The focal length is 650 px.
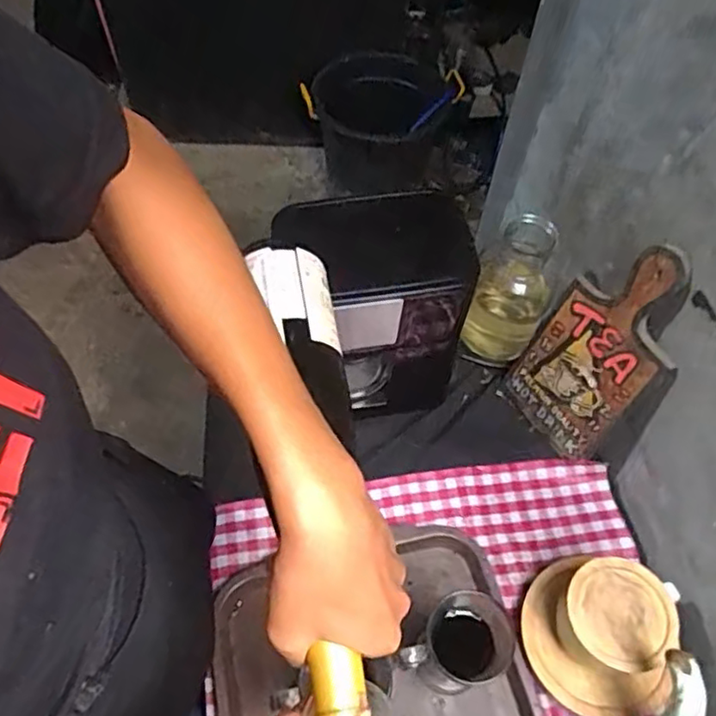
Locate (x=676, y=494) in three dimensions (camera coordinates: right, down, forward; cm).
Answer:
(34.1, 14.6, 69.2)

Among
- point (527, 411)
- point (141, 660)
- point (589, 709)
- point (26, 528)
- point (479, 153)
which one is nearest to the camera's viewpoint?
point (26, 528)

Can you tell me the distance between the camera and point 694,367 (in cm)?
63.2

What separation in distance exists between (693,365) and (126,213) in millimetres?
543

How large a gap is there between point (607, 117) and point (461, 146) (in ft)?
5.773

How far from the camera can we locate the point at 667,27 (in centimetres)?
64.7

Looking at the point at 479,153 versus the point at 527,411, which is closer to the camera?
the point at 527,411

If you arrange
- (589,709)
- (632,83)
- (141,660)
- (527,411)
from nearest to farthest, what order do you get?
1. (141,660)
2. (589,709)
3. (632,83)
4. (527,411)

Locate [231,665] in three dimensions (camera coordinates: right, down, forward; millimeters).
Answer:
(-129, 316, 664)

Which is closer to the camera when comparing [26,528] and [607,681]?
[26,528]

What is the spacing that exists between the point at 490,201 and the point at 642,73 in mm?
368

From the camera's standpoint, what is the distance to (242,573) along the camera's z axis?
0.715 metres

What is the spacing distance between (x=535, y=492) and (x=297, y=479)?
54.2 centimetres

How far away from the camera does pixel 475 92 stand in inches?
94.70

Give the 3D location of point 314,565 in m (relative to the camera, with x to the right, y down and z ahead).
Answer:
(-0.021, 0.101, 0.314)

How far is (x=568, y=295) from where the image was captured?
0.742 m

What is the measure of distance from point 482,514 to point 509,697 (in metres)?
0.195

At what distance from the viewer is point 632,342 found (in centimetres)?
68.6

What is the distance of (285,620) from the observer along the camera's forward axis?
0.331 meters

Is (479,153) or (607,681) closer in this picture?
(607,681)

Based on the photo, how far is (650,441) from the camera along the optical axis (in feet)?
2.367

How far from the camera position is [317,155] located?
2.048 metres

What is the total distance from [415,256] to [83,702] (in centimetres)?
46.4
